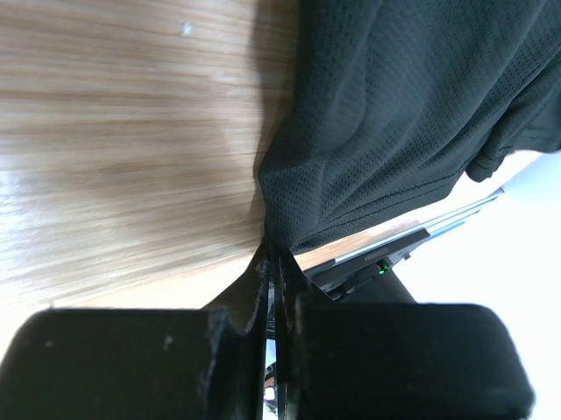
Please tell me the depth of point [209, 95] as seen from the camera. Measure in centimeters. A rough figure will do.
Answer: 7 cm.
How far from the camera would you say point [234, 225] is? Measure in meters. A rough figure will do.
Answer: 0.12 m.
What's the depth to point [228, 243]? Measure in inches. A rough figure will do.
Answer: 5 in.
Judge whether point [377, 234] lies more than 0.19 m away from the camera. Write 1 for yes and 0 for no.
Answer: 1
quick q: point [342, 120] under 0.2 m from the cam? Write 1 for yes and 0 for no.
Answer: 1
